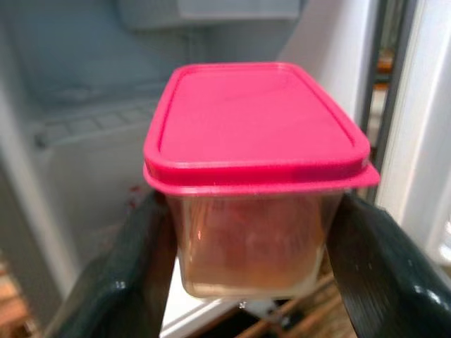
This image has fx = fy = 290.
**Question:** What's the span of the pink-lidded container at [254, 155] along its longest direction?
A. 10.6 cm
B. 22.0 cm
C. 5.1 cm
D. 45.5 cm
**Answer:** A. 10.6 cm

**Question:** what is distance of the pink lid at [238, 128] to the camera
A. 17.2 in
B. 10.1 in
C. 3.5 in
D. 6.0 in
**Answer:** C. 3.5 in

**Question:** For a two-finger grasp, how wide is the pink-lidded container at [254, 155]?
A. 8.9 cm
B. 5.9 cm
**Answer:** B. 5.9 cm

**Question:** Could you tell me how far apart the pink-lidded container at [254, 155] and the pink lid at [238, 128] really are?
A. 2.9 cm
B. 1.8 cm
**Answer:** B. 1.8 cm

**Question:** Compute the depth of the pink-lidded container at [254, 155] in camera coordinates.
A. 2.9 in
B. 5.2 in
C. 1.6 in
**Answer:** A. 2.9 in

